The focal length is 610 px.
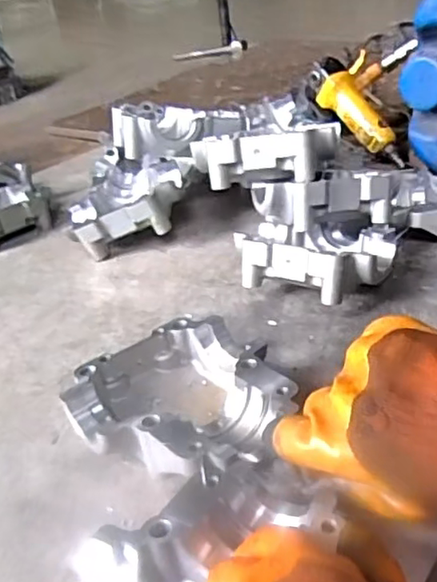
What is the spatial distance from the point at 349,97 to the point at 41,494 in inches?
28.66

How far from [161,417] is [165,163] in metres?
0.410

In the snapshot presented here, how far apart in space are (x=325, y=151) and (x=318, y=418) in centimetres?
34.4

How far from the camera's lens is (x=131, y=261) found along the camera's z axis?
0.680m

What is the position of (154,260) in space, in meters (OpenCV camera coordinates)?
(-0.069, -0.031, 0.676)

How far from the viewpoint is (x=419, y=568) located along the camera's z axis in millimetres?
298

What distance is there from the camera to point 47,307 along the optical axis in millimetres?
610

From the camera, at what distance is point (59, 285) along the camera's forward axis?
0.650 meters

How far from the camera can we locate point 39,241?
0.760 m

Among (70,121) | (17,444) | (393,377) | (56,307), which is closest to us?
(393,377)

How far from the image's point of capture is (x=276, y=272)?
536 mm

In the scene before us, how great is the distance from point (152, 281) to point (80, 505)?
0.300 metres

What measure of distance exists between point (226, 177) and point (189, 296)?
0.116 m

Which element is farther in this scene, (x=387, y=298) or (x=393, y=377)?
(x=387, y=298)

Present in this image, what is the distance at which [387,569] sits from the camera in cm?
24.8

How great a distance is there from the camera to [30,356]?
533 mm

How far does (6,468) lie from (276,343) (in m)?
0.229

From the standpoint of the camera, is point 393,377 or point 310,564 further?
point 393,377

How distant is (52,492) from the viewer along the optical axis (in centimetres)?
38.4

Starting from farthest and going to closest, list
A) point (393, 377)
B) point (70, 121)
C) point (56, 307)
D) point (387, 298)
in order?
point (70, 121), point (56, 307), point (387, 298), point (393, 377)

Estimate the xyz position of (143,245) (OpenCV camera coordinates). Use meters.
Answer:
(-0.083, -0.049, 0.703)

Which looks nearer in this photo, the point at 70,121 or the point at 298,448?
the point at 298,448

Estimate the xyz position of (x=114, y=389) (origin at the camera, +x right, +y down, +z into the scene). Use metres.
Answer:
(-0.076, 0.073, 0.440)
